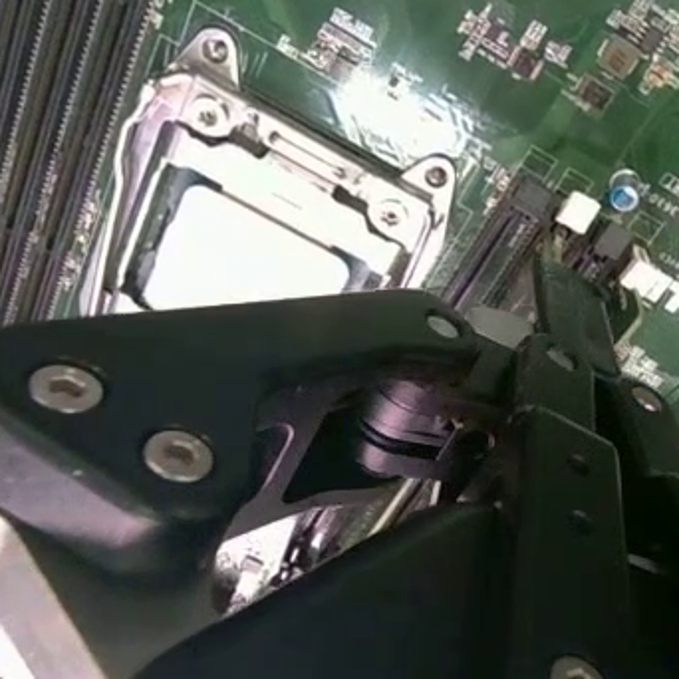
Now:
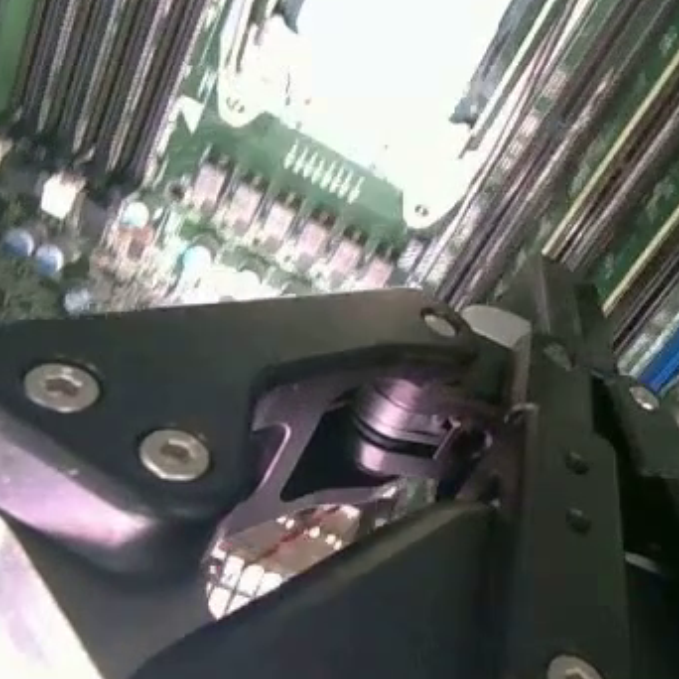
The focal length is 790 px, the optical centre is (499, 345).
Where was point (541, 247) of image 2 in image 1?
hidden
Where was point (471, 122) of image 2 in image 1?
hidden
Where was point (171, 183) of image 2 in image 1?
hidden
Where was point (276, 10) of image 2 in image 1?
[125, 285]
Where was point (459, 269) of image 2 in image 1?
hidden
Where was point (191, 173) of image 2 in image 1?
hidden
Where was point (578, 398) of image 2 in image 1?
on the gripper
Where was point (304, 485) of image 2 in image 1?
on the gripper
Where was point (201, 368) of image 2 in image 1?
on the gripper
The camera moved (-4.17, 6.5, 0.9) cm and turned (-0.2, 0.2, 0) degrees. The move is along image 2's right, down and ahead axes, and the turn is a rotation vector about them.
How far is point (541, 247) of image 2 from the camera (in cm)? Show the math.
Match in image 1: hidden, so can't triangulate
Estimated depth ≈ 22.3 cm
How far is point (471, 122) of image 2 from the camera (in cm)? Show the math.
Match in image 1: hidden, so can't triangulate
Estimated depth ≈ 20.4 cm
